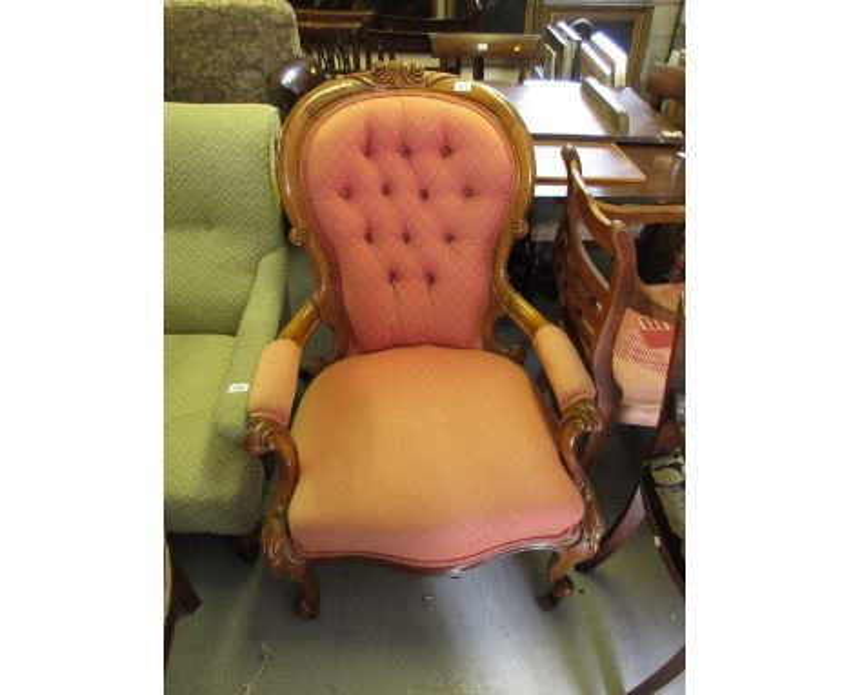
**Does the salmon colored seat cushion seen at (428,459) stretch wider than 3 ft?**
No.

